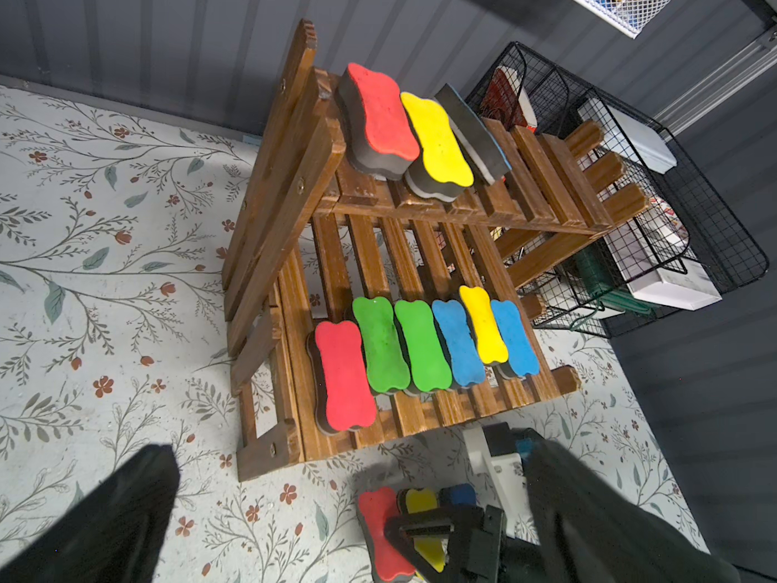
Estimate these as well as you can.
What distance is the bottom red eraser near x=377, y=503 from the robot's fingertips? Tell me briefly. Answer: The gap is 32.4 centimetres.
